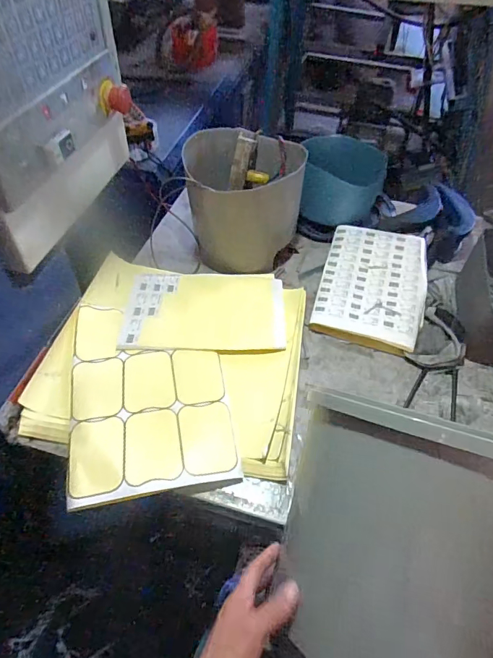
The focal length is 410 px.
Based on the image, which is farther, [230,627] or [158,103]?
[158,103]

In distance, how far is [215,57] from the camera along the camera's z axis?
1534 mm

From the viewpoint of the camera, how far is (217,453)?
22.76 inches

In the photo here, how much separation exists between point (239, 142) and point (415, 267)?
0.415 meters

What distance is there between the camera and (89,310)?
71.3 centimetres

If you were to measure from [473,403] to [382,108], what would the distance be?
1.749m

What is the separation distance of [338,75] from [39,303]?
6.638 ft

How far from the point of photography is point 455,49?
148.7cm

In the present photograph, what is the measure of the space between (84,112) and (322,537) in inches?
25.01

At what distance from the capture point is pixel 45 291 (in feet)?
2.080

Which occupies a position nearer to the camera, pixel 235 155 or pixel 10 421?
pixel 10 421

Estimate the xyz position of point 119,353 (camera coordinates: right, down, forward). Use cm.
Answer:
(-20.8, 4.0, 68.0)

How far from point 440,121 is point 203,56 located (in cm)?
102.0

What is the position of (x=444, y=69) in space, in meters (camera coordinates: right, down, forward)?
(0.753, -0.987, 1.580)

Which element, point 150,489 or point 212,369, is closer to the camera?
point 150,489

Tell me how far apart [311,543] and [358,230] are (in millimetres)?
662

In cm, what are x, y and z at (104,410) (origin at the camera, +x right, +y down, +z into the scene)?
(-20.8, 11.9, 60.8)

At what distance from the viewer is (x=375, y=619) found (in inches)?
13.56

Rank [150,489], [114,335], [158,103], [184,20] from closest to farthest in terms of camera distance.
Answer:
[150,489] < [114,335] < [158,103] < [184,20]

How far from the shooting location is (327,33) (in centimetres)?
204.6

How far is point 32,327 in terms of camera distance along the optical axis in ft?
2.020

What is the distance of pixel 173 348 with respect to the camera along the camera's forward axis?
684mm

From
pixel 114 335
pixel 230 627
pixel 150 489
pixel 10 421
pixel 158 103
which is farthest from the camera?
pixel 158 103
